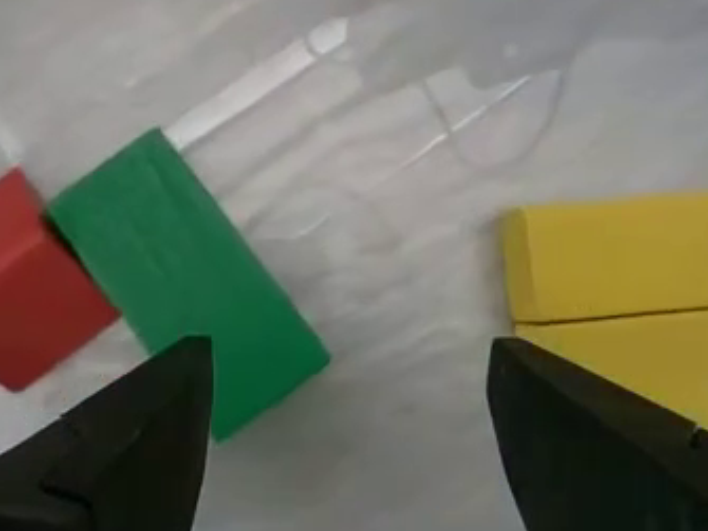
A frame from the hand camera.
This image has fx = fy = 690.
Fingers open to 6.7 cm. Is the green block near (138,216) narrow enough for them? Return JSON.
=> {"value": true}
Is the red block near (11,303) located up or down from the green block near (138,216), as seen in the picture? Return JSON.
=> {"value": "down"}
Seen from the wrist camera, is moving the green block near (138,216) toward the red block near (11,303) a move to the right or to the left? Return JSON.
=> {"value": "left"}
